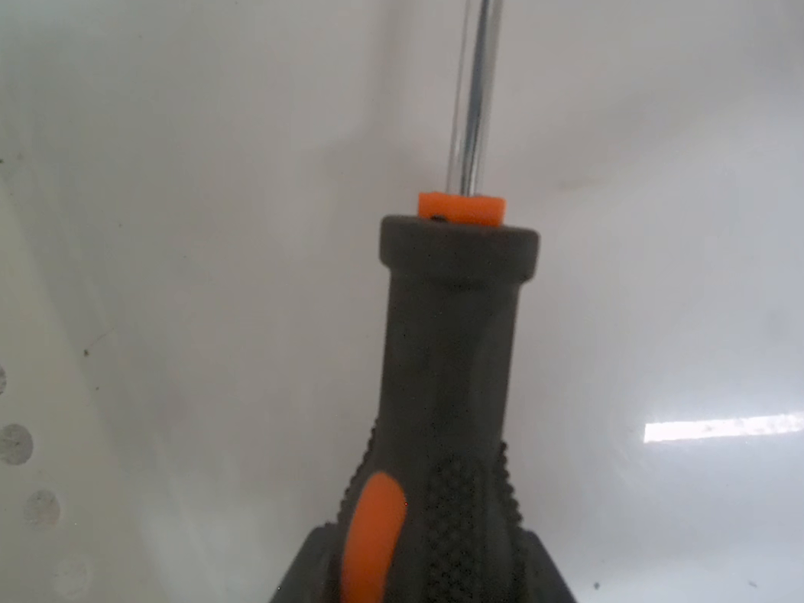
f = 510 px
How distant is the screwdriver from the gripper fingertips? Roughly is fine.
24 millimeters
